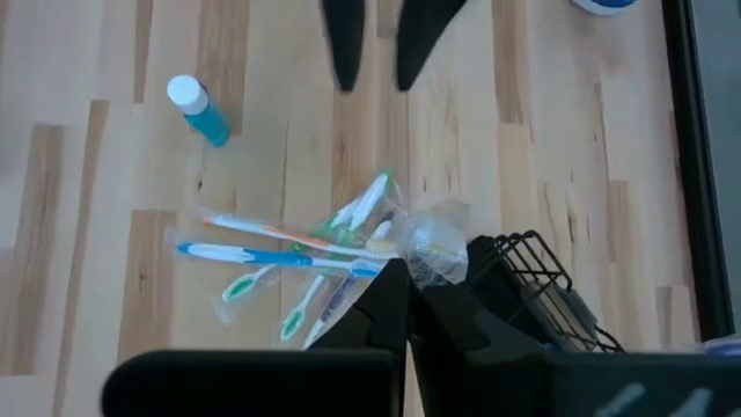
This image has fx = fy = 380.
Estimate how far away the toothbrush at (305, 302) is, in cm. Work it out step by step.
Real size ≈ 6.7 cm
Endpoints: (281, 339), (324, 276)
Apparent size = √((324 - 281)² + (339 - 276)²) = 76 px
Distance from the camera = focal length · real size / apparent size = 380 · 6.7 / 76 = 33.5 cm
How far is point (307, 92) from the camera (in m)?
0.376
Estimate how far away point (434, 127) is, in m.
0.392
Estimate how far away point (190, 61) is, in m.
0.361
